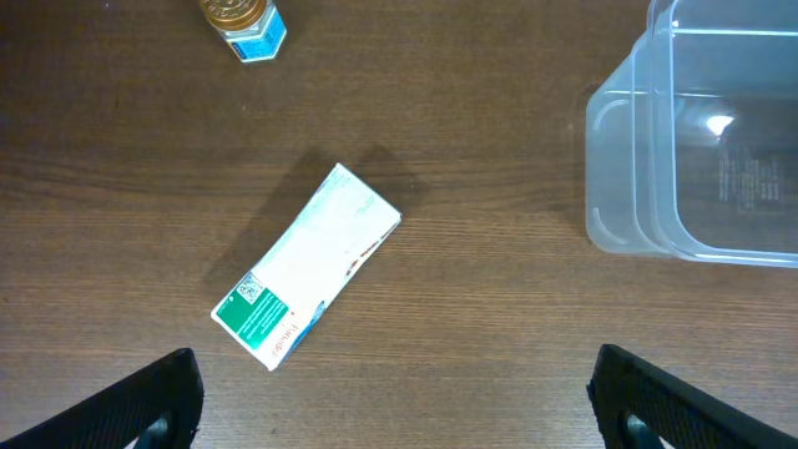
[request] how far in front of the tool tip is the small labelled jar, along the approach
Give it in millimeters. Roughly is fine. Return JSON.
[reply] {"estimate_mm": 210}
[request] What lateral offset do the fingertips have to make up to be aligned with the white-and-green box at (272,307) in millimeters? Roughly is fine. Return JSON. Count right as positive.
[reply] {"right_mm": -72}
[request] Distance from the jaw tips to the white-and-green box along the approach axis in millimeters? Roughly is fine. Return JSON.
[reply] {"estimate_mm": 117}
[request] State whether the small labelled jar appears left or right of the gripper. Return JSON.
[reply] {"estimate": "left"}
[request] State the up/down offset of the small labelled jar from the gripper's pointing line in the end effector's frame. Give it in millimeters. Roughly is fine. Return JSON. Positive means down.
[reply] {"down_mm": -75}
